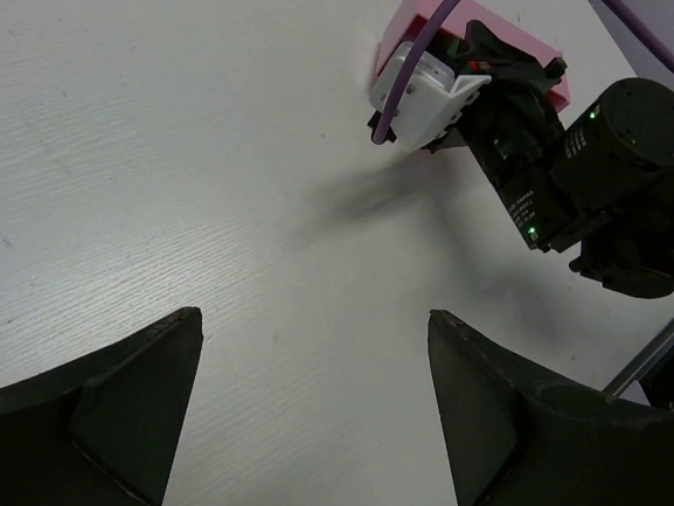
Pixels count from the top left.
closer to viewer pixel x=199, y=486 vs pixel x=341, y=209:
pixel x=199, y=486
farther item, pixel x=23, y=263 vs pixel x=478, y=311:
pixel x=478, y=311
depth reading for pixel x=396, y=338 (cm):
38.2
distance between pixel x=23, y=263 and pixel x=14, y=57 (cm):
15.7
